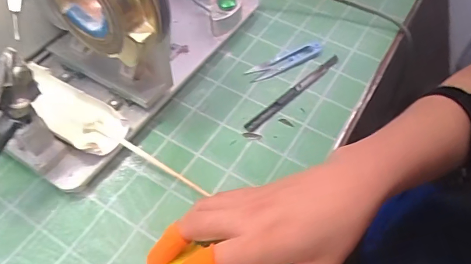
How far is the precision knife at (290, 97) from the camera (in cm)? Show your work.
Edge pixels: (246, 130), (337, 56)
True size parallel to the image plane ~ 13.8 cm
Size in the image = sqrt((337 - 246)**2 + (130 - 56)**2) = 117 px
Focal length ~ 390 px
Depth = focal length * true size / size in the image = 390 * 13.8 / 117 = 46.0 cm
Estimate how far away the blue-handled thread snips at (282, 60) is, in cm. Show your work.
Edge pixels: (251, 81), (322, 49)
True size parallel to the image plane ~ 9.6 cm
Size in the image = sqrt((322 - 251)**2 + (81 - 49)**2) = 78 px
Depth = focal length * true size / size in the image = 390 * 9.6 / 78 = 48.0 cm
